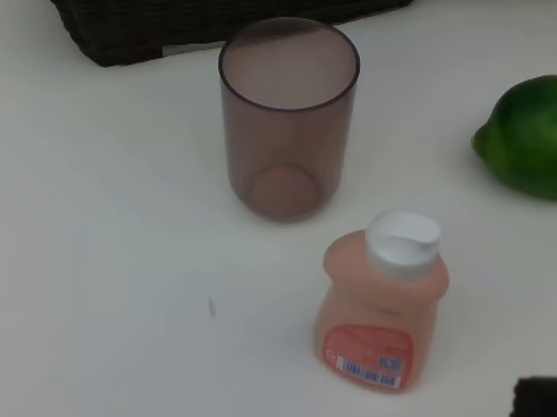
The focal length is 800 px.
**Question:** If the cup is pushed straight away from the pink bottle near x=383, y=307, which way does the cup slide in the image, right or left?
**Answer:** left

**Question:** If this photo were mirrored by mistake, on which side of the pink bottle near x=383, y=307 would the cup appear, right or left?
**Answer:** right

